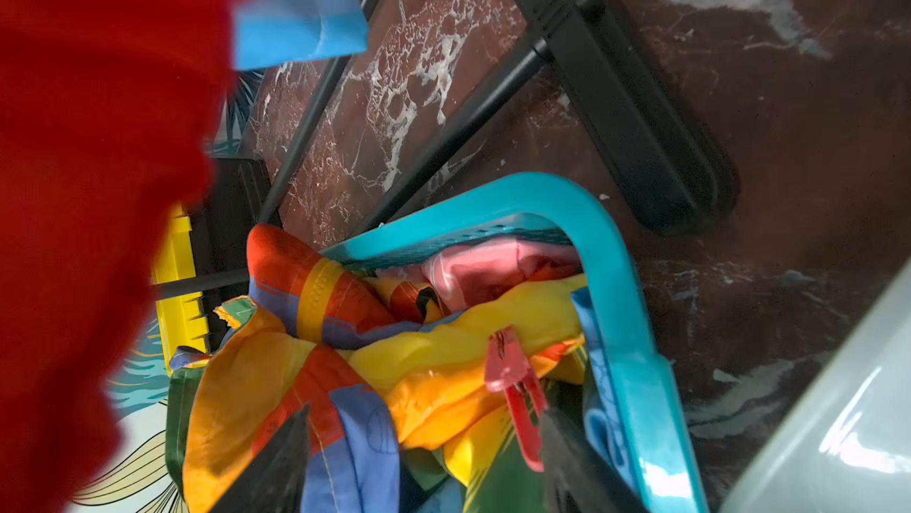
What is the fingertip distance to the basket at 611,252?
A) 7.5 cm B) 3.9 cm
Answer:
A) 7.5 cm
What is the remaining forward travel for the fingers to reach the red clothespin at 514,385?
A) 1.5 cm B) 0.9 cm C) 0.5 cm D) 2.5 cm
Answer:
D) 2.5 cm
What direction, left or right, puts the gripper in line with the red clothespin at 514,385?
A) right B) left
Answer:
A) right
